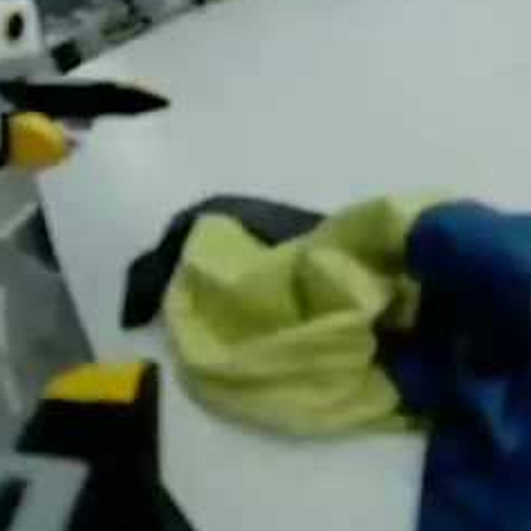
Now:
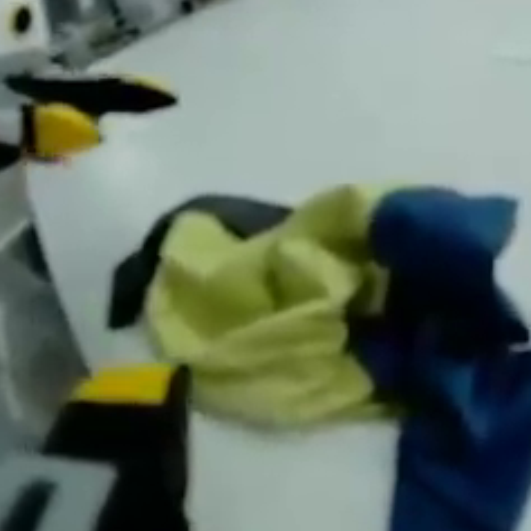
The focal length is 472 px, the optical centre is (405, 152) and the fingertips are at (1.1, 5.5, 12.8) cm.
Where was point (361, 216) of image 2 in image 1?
[398, 230]
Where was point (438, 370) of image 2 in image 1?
[468, 385]
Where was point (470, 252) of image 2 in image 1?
[505, 269]
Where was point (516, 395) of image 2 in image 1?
out of view
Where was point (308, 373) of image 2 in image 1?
[333, 383]
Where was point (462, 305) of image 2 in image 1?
[494, 321]
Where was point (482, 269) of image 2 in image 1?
[518, 287]
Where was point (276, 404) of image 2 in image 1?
[298, 413]
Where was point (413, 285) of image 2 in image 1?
[446, 300]
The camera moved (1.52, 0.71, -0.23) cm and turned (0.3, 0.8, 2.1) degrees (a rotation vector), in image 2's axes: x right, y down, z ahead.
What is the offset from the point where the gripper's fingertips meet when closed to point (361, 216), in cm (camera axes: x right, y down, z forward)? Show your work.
Same point in image 1: (398, 230)
Lens distortion: small
With the camera's turn undone = (398, 230) rotated by (-0.3, -0.8, -2.1) degrees = (394, 233)
Shift in x = 394 - 361 = 33 px
Pixels from centre = 394 - 405 = -11 px
Depth = (focal length * move right - pixels from centre * move ahead) / shift = (472 * 1.52 - (-11) * (-0.23)) / 33 = (717.44 - 2.53) / 33 = 714.91 / 33 = 21.7 cm
Right of the camera = (x - centre x) * depth / focal length = (361 - 405) * 21.7 / 472 = -2.0 cm
Down from the camera = (y - centre y) * depth / focal length = (216 - 152) * 21.7 / 472 = 2.9 cm
From the fingertips = (right, down, depth) - fingertips = (-2.0, 2.9, 21.7) - (1.1, 5.5, 12.8) = (-3.1, -2.6, 8.9) cm
Between the fingers? no
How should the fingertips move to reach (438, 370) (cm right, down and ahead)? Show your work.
Same point in image 1: (468, 385)
Lens distortion: too large to triangulate
Estimated depth: about 18.9 cm
Right of the camera: about 1.4 cm
Down from the camera: about 9.5 cm
From the fingertips = (right, down, depth) - fingertips = (1.4, 9.5, 18.9) - (1.1, 5.5, 12.8) = (0.3, 4.0, 6.1) cm
Between the fingers? no
